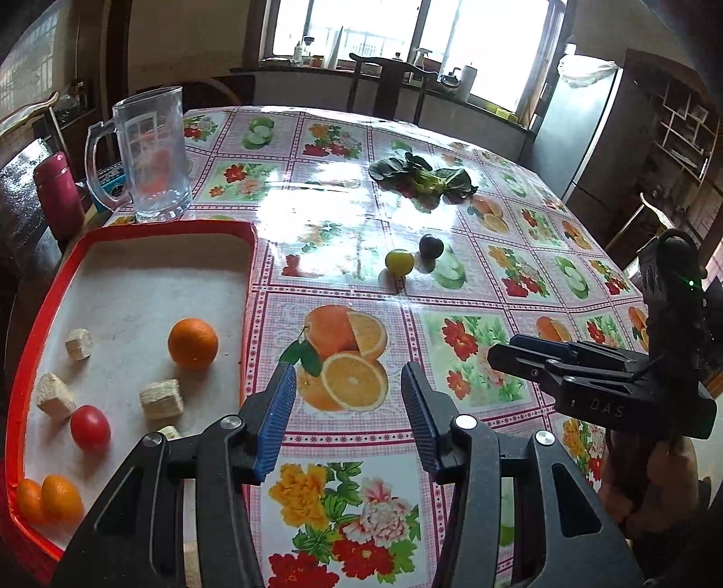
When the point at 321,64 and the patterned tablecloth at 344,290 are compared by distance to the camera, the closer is the patterned tablecloth at 344,290.
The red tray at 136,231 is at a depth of 213 millimetres.
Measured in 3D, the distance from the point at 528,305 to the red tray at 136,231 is 435 millimetres.
